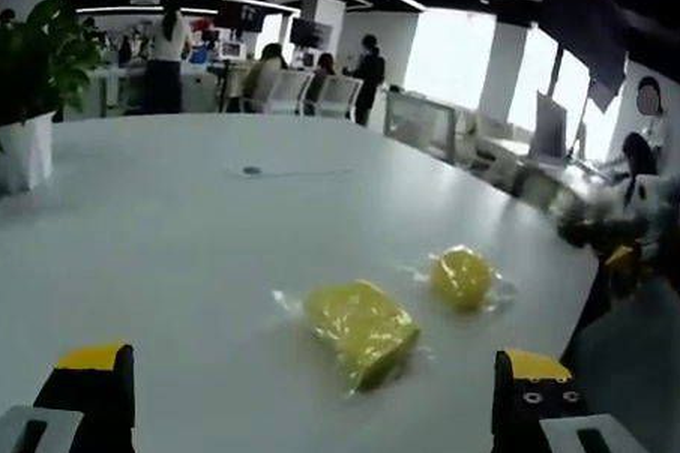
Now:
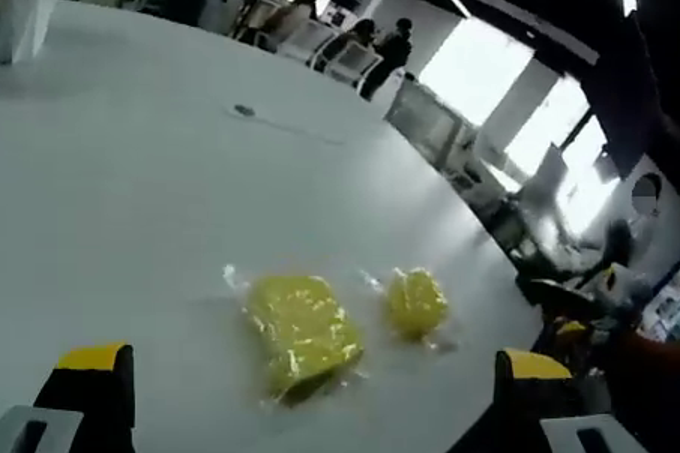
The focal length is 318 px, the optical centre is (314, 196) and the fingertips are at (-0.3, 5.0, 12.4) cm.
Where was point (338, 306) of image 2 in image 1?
[389, 300]
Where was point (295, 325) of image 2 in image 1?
[354, 325]
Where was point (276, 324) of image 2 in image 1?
[336, 328]
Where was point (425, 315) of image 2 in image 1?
[475, 287]
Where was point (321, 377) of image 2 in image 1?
[388, 361]
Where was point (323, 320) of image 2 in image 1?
[380, 314]
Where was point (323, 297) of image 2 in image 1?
[373, 296]
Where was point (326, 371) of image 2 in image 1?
[388, 355]
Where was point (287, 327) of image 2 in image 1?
[346, 328]
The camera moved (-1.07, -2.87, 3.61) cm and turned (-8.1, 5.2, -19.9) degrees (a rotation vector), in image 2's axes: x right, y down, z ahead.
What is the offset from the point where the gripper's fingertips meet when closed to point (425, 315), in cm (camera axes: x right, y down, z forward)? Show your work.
Same point in image 1: (475, 287)
Lens distortion: too large to triangulate
Depth by eye: about 32.9 cm
Right of the camera: about 12.7 cm
Down from the camera: about 13.6 cm
Offset = (right, down, depth) - fingertips = (12.7, 13.6, 32.9) - (-0.3, 5.0, 12.4) = (13.0, 8.6, 20.5) cm
Between the fingers? no
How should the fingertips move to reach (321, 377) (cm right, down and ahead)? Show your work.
Same point in image 1: (388, 361)
Lens distortion: large, but it mostly cancels out here
With the camera's turn undone = (388, 361) rotated by (8.1, -5.2, 19.9) degrees = (306, 316)
Shift in y = 316 - 377 = -61 px
Pixels from centre = 316 - 196 = 120 px
Depth = (focal length * move down - pixels from centre * move ahead) / shift = (318 * (-2.87) - 120 * 3.61) / (-61) = (-912.66 - 433.2) / (-61) = -1345.86 / (-61) = 22.1 cm
Right of the camera: about 0.6 cm
Down from the camera: about 14.2 cm
Offset = (right, down, depth) - fingertips = (0.6, 14.2, 22.1) - (-0.3, 5.0, 12.4) = (0.9, 9.2, 9.7) cm
Between the fingers? no
